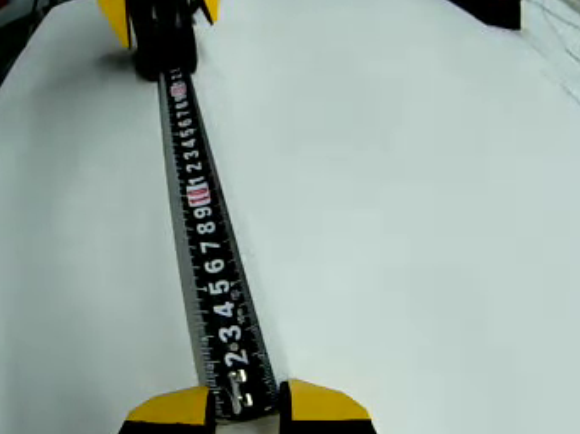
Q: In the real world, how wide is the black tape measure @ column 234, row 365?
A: I'd say 2.6cm.
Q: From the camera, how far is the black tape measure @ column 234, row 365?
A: The black tape measure @ column 234, row 365 sits about 12.2cm away.
